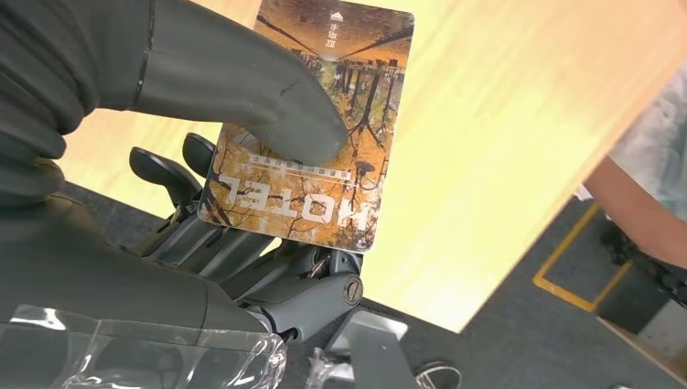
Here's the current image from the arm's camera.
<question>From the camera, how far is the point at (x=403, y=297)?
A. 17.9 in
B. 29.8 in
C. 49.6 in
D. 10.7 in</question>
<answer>A</answer>
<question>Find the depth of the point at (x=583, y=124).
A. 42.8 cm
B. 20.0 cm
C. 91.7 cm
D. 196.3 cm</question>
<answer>A</answer>
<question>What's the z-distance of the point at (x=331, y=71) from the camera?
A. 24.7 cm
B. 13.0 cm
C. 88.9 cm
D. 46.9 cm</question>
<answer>B</answer>
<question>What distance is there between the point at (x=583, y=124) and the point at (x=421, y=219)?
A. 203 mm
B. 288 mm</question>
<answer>A</answer>
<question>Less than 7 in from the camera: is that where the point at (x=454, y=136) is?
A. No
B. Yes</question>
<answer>A</answer>
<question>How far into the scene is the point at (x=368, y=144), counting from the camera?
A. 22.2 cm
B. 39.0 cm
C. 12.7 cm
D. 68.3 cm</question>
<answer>C</answer>
